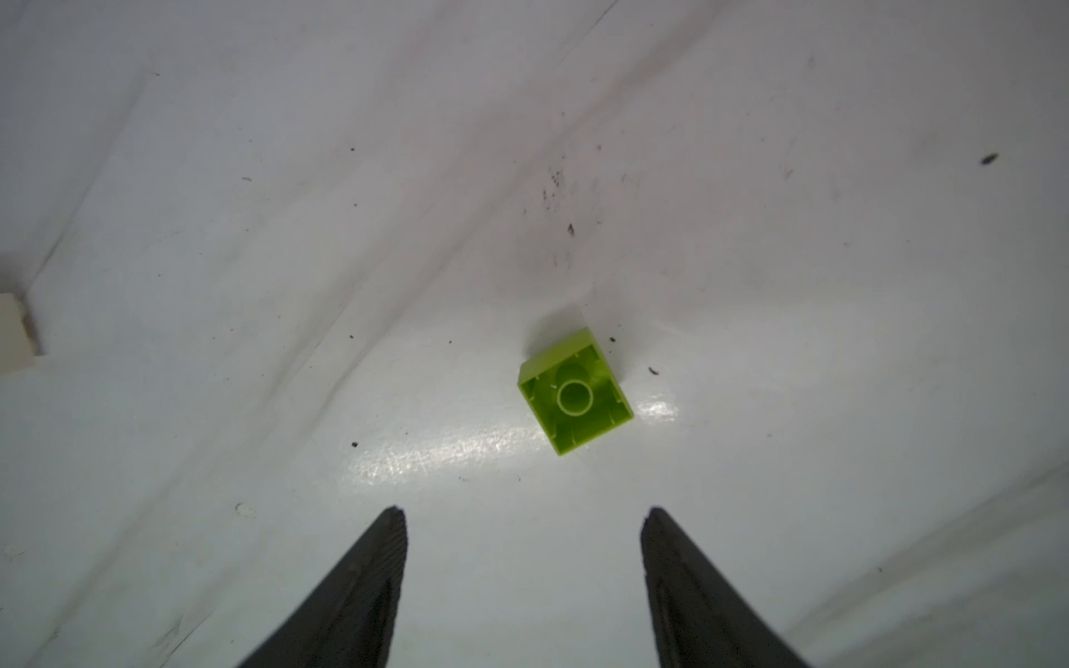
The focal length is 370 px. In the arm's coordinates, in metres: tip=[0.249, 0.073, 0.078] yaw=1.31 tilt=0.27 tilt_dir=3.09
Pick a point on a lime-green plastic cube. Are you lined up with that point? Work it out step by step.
Lime-green plastic cube: at (569, 388)
Spot straight below the gripper: (534, 413)
Offset right in the image ~ 0.014 m
Offset up in the image ~ 0.017 m
Image right, in the arm's axes = (cos(yaw), sin(yaw)) = (cos(1.31), sin(1.31)) = (0.258, 0.966)
Image up, in the arm's axes = (-sin(yaw), cos(yaw)) = (-0.966, 0.258)
Move = offset right * image right + offset up * image up = 0.014 * (0.258, 0.966) + 0.017 * (-0.966, 0.258) = (-0.013, 0.018) m
Goal = tip + move = (0.249, 0.073) + (-0.013, 0.018) = (0.236, 0.091) m
Length of the move = sqrt((-0.013)**2 + 0.018**2) = 0.022 m
Lined up (within 0.02 m)? 0.022 >= 0.02, so no
